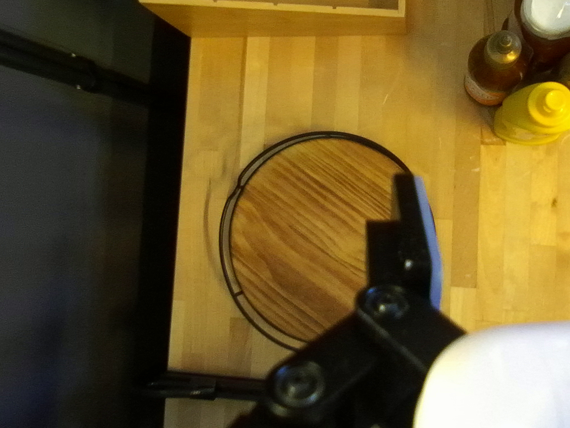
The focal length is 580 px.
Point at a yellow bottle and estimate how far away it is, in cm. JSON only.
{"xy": [538, 112], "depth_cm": 51.7}
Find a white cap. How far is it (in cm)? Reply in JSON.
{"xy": [556, 0], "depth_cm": 51.1}
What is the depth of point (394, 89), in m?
0.677
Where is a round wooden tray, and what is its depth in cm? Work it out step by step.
Position in the image: (313, 188)
Edge pixels: (260, 331), (339, 132)
Apparent size = sqrt((339 - 260)^2 + (331 - 132)^2) = 214 px
Real size: about 24.0 cm
Depth = focal length * real size / apparent size = 580 * 24.0 / 214 = 65.0 cm
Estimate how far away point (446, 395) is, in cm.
7.3
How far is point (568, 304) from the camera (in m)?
0.628
